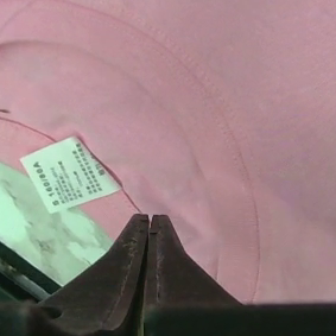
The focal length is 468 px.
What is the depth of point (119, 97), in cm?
19.1
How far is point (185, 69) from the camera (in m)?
0.174
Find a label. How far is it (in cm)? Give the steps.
Pixel: (69, 173)
Endpoints: (56, 142), (85, 204)
Span in the image = √((85 − 56)² + (204 − 142)²) = 68 px
Physical span ≈ 3.1 cm
Distance from the camera = focal length × physical span ÷ span in the image = 468 × 3.1 ÷ 68 = 21.3 cm
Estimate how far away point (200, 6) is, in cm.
16.3
